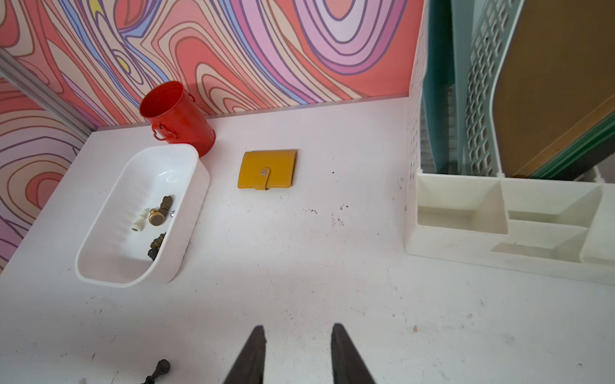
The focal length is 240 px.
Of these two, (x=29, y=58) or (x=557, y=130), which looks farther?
(x=29, y=58)

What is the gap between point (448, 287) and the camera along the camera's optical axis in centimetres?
30.7

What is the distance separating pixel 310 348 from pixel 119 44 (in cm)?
65.1

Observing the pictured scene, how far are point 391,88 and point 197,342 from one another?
54.9cm

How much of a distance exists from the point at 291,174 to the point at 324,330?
237 millimetres

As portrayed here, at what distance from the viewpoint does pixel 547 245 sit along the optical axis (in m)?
0.290

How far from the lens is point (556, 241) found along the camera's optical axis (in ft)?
0.920

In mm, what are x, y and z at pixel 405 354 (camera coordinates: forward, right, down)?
(281, 114, 180)

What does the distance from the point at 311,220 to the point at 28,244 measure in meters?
0.630

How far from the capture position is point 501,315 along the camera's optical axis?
0.926 feet

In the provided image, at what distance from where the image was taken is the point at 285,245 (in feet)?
1.245

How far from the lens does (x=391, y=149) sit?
1.401 feet

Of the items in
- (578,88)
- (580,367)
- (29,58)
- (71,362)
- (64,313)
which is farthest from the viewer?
(29,58)

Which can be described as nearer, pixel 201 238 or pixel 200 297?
pixel 200 297

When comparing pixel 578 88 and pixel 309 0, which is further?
pixel 309 0

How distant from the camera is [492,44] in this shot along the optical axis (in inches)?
12.45

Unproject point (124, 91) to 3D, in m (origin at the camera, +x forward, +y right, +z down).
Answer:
(0.593, -0.459, -0.233)

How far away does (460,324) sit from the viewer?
0.285 m

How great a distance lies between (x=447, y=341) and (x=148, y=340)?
0.411 metres

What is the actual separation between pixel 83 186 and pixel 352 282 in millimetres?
656

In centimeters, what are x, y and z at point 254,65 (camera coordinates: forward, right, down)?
(50.2, -11.0, -24.2)

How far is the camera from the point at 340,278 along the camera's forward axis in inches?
13.29

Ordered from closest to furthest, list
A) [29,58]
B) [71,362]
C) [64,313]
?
[71,362]
[64,313]
[29,58]
